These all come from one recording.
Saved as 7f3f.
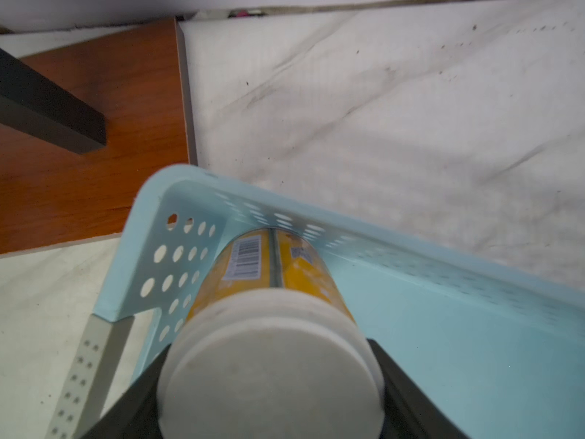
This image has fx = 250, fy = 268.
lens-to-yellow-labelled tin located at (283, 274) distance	83mm
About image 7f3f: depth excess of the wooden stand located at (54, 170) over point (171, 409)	104mm
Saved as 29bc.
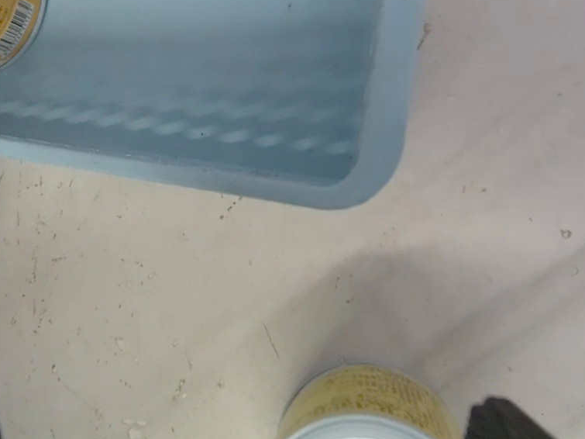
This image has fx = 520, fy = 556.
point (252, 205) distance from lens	237mm
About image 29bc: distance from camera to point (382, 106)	146mm
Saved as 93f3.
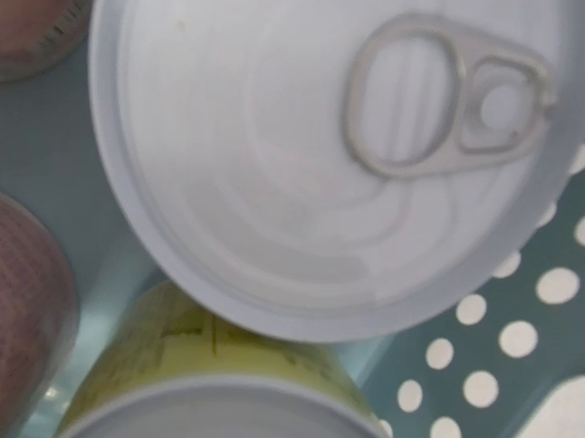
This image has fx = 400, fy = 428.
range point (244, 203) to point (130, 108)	22mm
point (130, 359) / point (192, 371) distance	17mm
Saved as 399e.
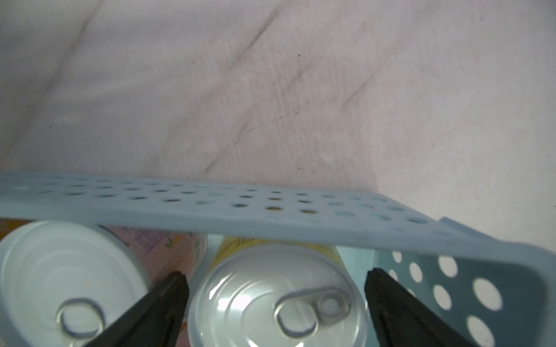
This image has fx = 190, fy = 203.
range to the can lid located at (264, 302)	84mm
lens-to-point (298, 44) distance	125mm
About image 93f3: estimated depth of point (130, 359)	69mm
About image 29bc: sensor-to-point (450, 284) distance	225mm
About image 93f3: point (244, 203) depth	66mm
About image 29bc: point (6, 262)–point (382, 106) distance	209mm
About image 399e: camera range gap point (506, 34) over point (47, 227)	38mm
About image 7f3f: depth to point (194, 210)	124mm
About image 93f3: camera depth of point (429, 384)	119mm
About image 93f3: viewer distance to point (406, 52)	66mm
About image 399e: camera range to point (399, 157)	133mm
